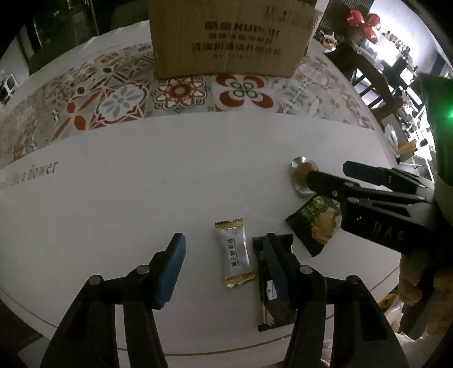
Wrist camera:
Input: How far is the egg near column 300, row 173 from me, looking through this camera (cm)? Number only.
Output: 17.1
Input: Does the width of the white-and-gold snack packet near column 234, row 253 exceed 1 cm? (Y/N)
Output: Y
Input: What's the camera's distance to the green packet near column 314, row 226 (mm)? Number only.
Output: 152
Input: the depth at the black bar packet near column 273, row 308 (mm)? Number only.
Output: 122
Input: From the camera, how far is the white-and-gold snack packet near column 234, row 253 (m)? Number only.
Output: 0.136
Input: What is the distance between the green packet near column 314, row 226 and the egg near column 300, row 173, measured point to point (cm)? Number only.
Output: 5.8
